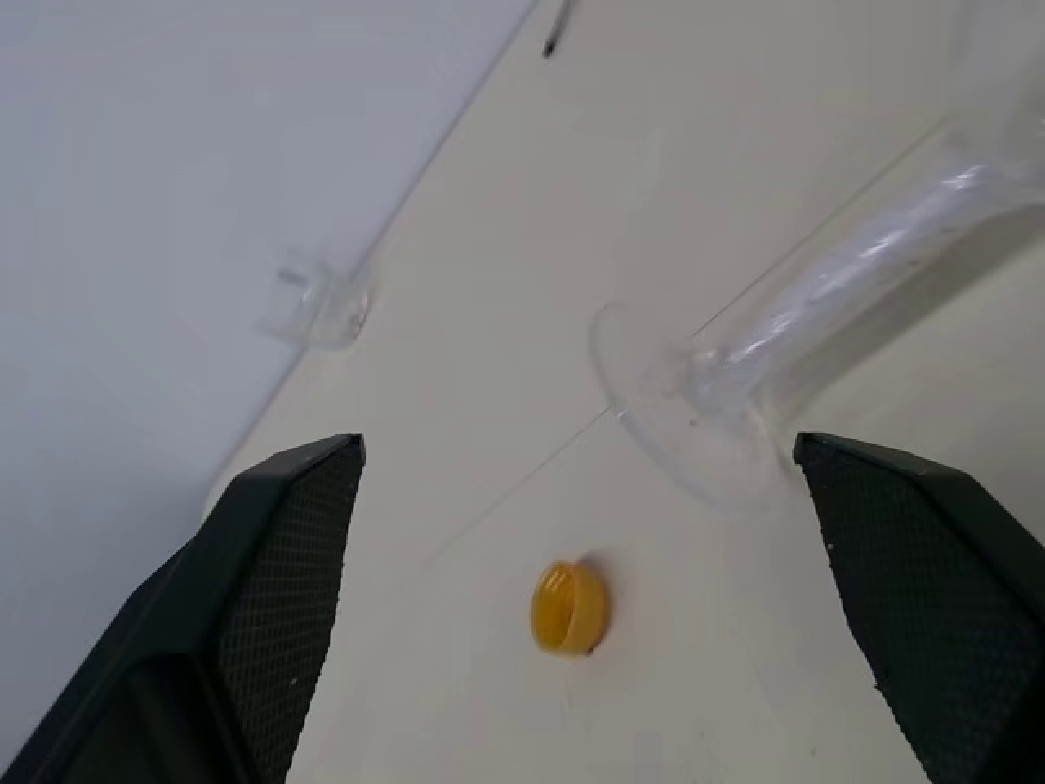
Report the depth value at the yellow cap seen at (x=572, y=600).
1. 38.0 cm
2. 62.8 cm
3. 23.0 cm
3
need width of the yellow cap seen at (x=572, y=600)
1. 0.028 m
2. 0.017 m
1
